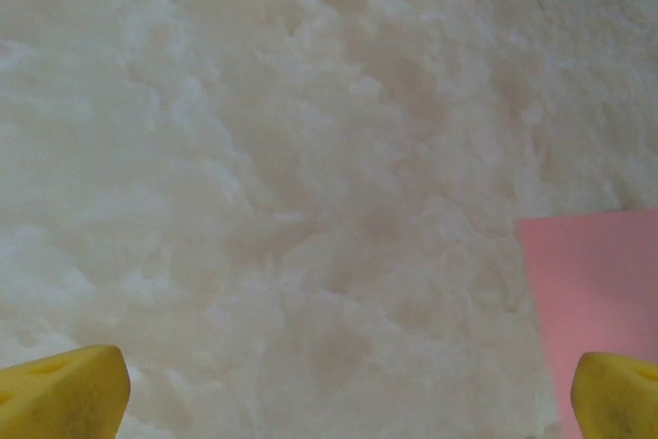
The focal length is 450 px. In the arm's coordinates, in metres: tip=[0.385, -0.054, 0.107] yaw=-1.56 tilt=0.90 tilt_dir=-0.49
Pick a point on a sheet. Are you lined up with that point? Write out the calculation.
Sheet: pixel (606, 296)
Spot straight below the gripper: (221, 361)
Gap right in the image ≈ 0.250 m
Gap up in the image ≈ 0.040 m
Image right, in the arm's axes = (cos(yaw), sin(yaw)) = (cos(-1.56), sin(-1.56)) = (0.011, -1.000)
Image up, in the arm's axes = (-sin(yaw), cos(yaw)) = (1.000, 0.011)
Move = gap right × image right + gap up × image up = 0.250 × (0.011, -1.000) + 0.040 × (1.000, 0.011) = (0.043, -0.250) m
New position = tip + move = (0.385, -0.054) + (0.043, -0.250) = (0.428, -0.304) m
Length of the move = √(0.043² + (-0.250)²) = 0.254 m
Lined up (within 0.02 m)? 0.254 ≥ 0.02, so no
